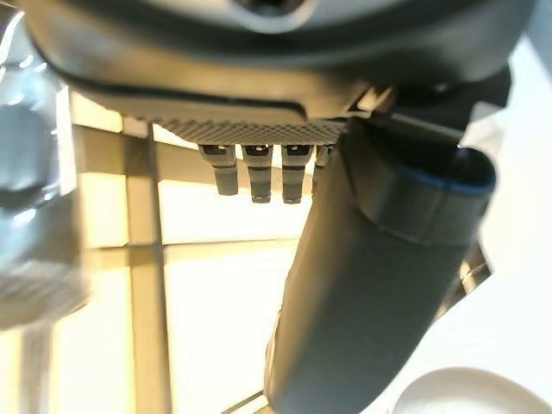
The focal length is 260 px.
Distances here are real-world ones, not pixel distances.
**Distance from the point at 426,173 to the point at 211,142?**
Approximately 2.5 in.

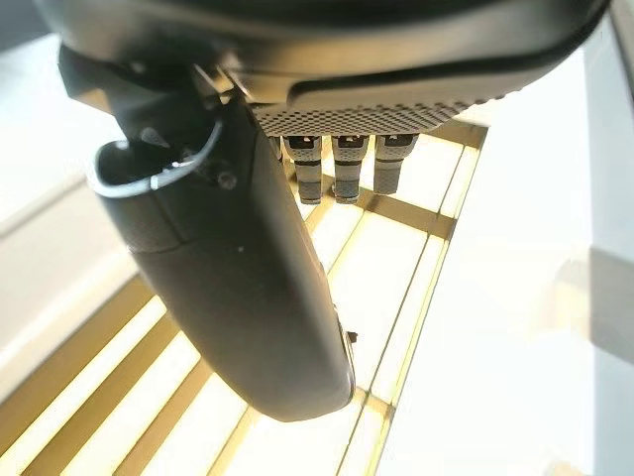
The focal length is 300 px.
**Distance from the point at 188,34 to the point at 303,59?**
Approximately 0.6 in.

